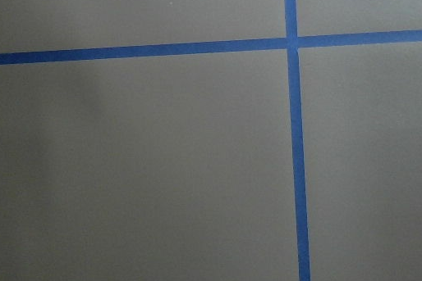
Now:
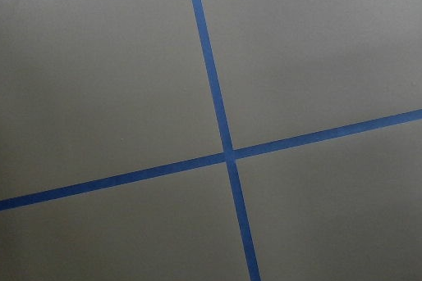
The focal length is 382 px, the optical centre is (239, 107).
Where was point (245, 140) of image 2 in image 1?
[312, 27]
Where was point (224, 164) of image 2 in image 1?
[285, 51]
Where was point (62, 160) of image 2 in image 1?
[101, 18]
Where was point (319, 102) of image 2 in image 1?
out of view
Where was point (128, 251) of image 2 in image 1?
[164, 129]
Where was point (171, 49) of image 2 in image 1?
out of view
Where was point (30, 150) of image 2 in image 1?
[66, 0]
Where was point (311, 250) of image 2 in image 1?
[366, 160]
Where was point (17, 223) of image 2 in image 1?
[45, 79]
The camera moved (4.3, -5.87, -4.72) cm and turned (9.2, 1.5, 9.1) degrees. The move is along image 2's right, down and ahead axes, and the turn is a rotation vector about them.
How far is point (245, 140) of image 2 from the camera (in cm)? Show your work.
Match in image 1: (312, 27)
Lens distortion: small
With the camera's turn undone = (312, 27) rotated by (-9.2, -1.5, -9.1) degrees = (292, 80)
Parallax in y = 80 - 140 = -60 px
Pixels from centre = 80 - 107 = -27 px
Depth = (focal length · move down - pixels from centre · move ahead) / parallax = (382 · (-5.87) - (-27) · (-4.72)) / (-60) = (-2242.34 - 127.44) / (-60) = -2369.78 / (-60) = 39.5 cm
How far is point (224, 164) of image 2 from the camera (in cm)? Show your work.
Match in image 1: (285, 51)
Lens distortion: small
With the camera's turn undone = (285, 51) rotated by (-9.2, -1.5, -9.1) degrees = (270, 107)
Parallax in y = 107 - 164 = -57 px
Pixels from centre = 107 - 107 = 0 px
Depth = (focal length · move down - pixels from centre · move ahead) / parallax = (382 · (-5.87) - 0 · (-4.72)) / (-57) = (-2242.34 - 0) / (-57) = -2242.34 / (-57) = 39.3 cm
